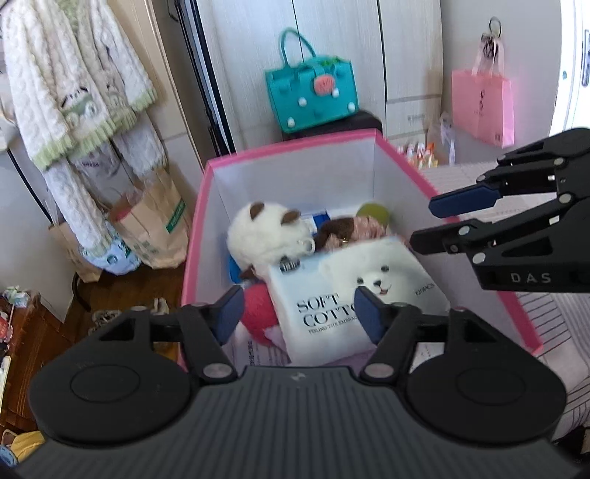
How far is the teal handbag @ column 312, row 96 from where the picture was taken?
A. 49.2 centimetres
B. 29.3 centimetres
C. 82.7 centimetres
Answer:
C
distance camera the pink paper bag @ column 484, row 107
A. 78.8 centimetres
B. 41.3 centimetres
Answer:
A
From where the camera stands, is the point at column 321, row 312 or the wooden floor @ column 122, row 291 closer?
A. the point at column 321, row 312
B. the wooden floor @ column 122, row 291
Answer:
A
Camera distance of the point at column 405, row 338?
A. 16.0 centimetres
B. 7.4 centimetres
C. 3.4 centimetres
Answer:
B
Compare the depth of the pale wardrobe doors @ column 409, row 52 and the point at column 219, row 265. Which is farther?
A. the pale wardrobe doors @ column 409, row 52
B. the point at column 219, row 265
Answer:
A
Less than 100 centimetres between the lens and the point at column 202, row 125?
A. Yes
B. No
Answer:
B
